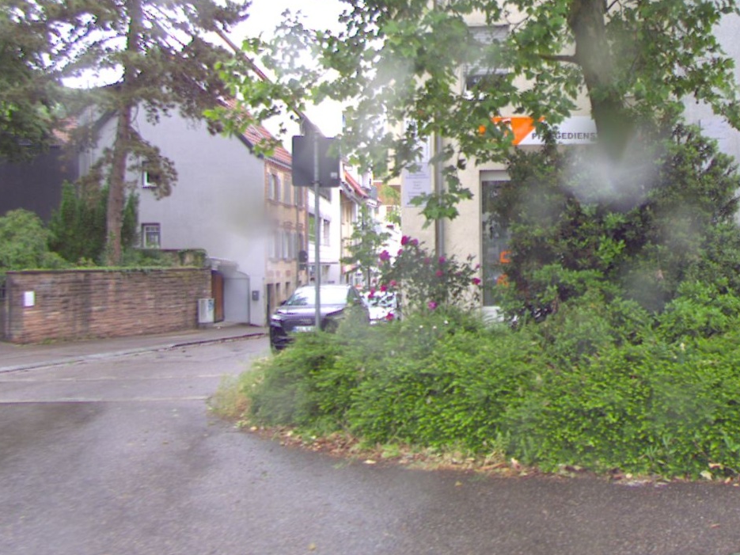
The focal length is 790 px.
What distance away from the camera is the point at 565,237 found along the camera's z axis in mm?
7400

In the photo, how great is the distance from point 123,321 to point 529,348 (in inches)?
850

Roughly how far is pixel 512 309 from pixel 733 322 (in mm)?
2179

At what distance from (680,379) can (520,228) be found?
7.30 feet

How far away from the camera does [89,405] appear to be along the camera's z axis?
1012 centimetres

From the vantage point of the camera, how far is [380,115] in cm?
1009

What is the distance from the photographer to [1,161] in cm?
3449

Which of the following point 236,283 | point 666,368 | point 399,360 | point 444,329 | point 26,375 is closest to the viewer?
point 666,368

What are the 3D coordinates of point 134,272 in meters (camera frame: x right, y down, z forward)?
(-7.60, -0.17, 26.79)

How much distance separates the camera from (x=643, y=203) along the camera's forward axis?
7.35 metres

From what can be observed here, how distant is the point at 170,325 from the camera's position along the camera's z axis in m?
29.1

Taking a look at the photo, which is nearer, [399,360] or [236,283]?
[399,360]

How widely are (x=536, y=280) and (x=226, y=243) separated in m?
27.6

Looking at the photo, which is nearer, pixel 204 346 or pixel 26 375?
pixel 26 375

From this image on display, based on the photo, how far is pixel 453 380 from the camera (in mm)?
6634

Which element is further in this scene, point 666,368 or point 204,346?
point 204,346

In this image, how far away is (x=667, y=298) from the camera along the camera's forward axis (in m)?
6.79

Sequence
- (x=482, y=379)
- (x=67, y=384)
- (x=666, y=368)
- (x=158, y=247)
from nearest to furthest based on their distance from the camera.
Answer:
(x=666, y=368)
(x=482, y=379)
(x=67, y=384)
(x=158, y=247)

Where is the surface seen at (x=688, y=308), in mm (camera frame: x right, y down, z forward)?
(2616, 243, 6189)

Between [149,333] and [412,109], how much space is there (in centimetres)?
2079

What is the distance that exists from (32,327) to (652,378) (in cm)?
1970

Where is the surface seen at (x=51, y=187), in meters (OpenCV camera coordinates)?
(-13.19, -3.65, 34.59)

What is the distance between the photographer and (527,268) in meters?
7.60
